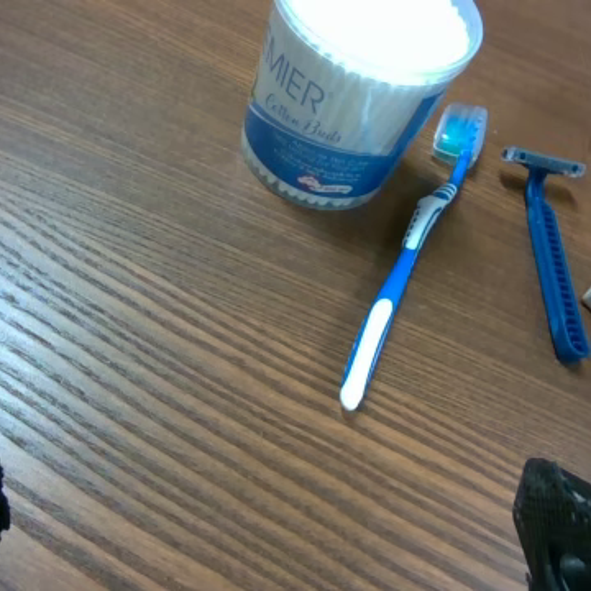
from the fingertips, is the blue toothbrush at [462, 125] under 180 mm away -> no
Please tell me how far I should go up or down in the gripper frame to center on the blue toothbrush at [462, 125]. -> 3.0 cm up
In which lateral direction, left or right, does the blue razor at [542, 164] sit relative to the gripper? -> right
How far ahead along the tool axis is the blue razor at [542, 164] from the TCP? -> about 20.4 cm
